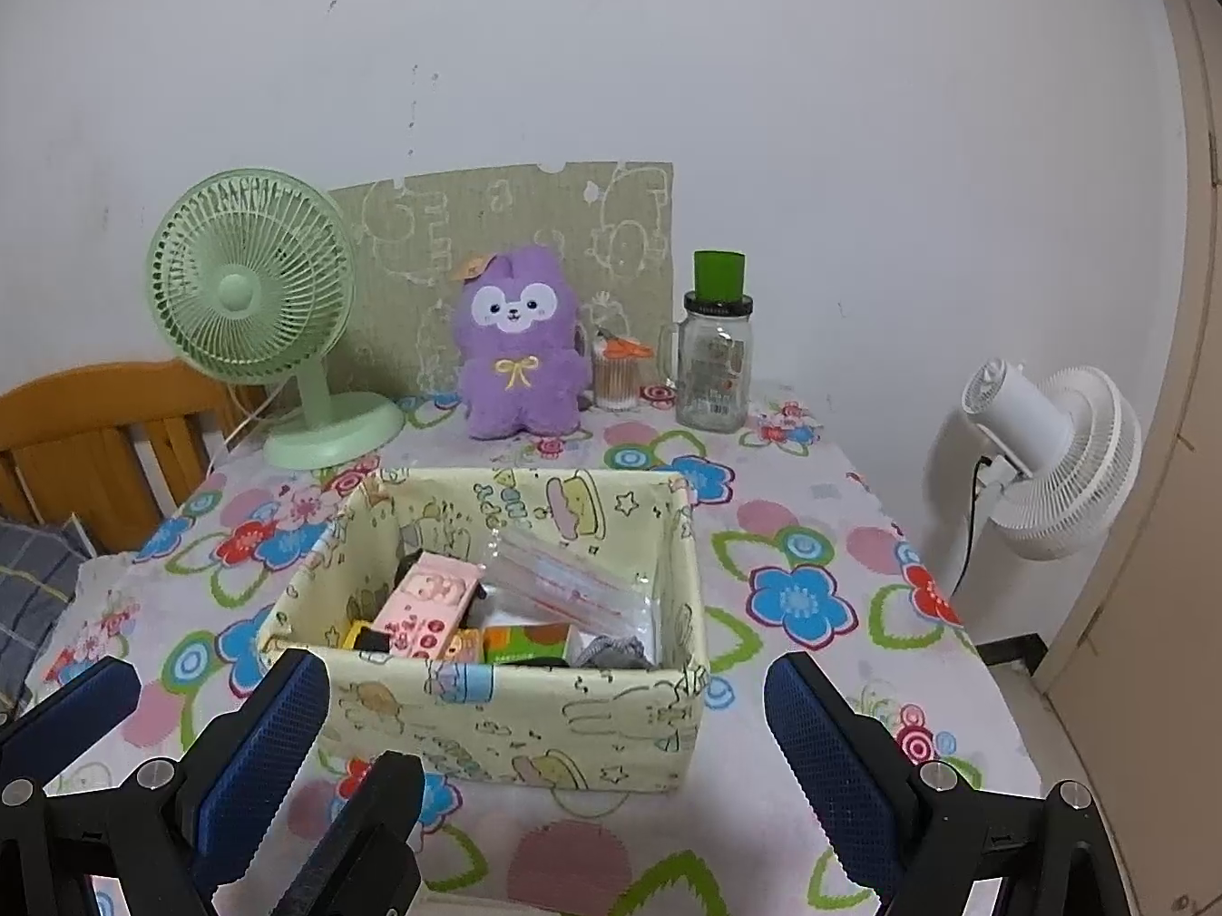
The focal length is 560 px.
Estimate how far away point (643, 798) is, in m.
0.247
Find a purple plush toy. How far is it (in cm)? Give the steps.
Location: (522, 376)
Endpoints: (460, 349), (574, 337)
Apparent size = sqrt((574 - 460)**2 + (349 - 337)**2) = 115 px
Real size ~ 12.1 cm
Distance from the camera = focal length * real size / apparent size = 560 * 12.1 / 115 = 58.9 cm
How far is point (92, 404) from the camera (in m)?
0.679
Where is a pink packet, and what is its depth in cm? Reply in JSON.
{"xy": [421, 614], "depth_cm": 28.0}
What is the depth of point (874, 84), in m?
0.453
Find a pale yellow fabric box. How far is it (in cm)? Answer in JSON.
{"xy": [516, 725], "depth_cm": 21.9}
